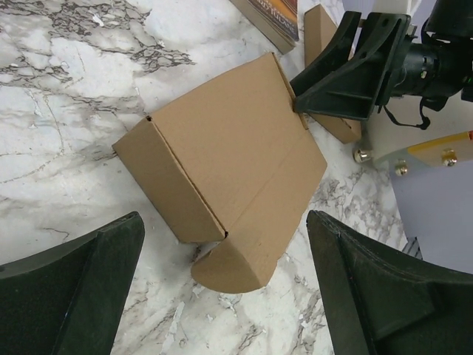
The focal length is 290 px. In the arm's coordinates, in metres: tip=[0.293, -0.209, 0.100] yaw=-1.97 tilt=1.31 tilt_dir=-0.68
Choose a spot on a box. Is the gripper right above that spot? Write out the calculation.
Box: pixel (229, 164)
Spot straight below the gripper: (139, 234)
Error right in the image ≈ 0.036 m
Error up in the image ≈ 0.048 m
Image right, in the arm's axes = (cos(yaw), sin(yaw)) = (cos(-1.97), sin(-1.97)) = (-0.389, -0.921)
Image up, in the arm's axes = (-sin(yaw), cos(yaw)) = (0.921, -0.389)
Move = error right × image right + error up × image up = 0.036 × (-0.389, -0.921) + 0.048 × (0.921, -0.389) = (0.030, -0.052) m
Goal = tip + move = (0.293, -0.209) + (0.030, -0.052) = (0.323, -0.261) m
Length of the move = √(0.030² + (-0.052)²) = 0.060 m
Lined up (within 0.02 m)? 0.060 ≥ 0.02, so no
